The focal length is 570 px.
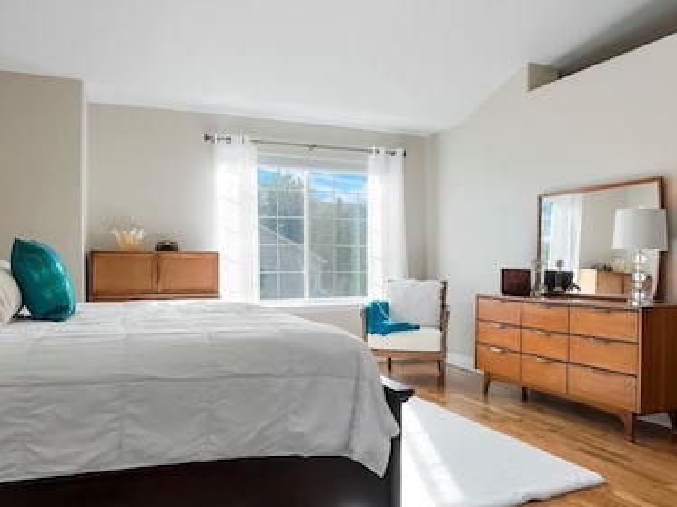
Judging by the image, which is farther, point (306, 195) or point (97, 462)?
point (306, 195)

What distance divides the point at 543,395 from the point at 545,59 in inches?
109

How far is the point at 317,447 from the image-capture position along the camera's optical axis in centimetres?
189

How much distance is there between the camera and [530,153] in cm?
482

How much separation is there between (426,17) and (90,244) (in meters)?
3.39

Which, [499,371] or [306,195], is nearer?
[499,371]

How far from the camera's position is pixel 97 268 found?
15.6 ft

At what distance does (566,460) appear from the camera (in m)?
2.97

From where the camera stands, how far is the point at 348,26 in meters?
4.17

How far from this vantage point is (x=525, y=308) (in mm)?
4127

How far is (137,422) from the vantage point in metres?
1.71

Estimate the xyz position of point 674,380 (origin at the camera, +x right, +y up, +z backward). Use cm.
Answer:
(203, -77, -337)

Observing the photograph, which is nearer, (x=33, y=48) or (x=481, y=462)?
(x=481, y=462)

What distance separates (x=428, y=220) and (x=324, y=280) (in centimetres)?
138

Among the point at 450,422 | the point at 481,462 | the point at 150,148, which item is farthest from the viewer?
the point at 150,148

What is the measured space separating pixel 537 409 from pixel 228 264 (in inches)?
119

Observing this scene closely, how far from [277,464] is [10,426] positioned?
2.55ft

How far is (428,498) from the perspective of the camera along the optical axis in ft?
8.27

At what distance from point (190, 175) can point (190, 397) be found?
396 centimetres

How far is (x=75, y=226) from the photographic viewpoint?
4601 mm

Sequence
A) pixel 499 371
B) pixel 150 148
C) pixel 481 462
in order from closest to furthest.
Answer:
pixel 481 462 → pixel 499 371 → pixel 150 148

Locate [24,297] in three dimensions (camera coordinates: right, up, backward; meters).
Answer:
(-1.31, -0.18, -2.46)

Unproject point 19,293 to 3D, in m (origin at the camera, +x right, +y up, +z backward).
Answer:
(-1.32, -0.16, -2.44)
